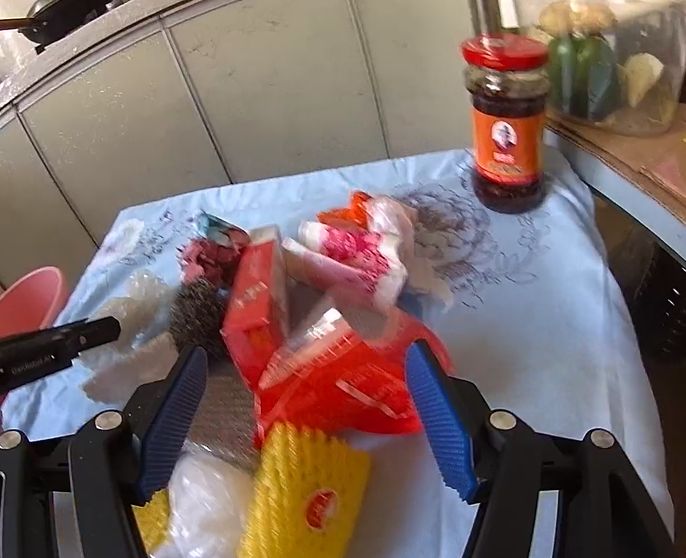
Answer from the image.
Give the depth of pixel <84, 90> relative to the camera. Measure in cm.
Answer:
56.0 centimeters
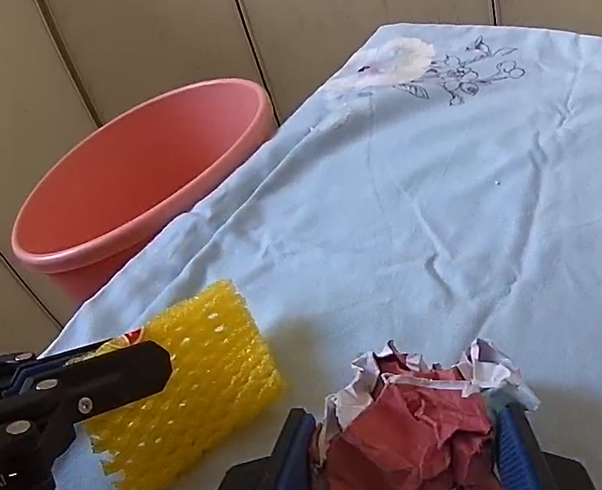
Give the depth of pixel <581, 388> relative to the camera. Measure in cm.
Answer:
14.4 centimeters
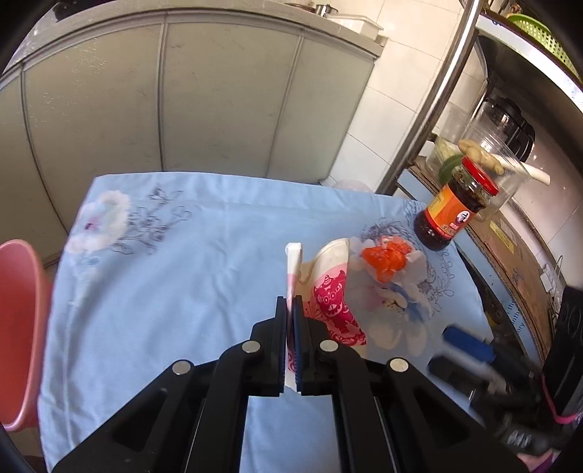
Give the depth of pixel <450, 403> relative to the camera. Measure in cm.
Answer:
4.3 centimeters
